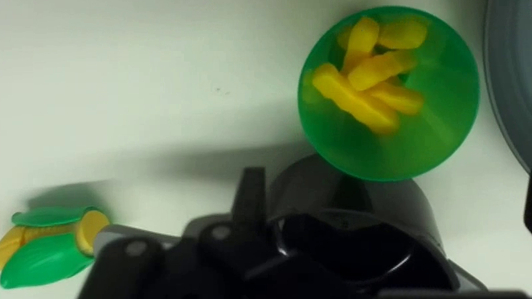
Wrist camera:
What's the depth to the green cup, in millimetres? roughly 228 millimeters
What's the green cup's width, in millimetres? roughly 79 millimeters
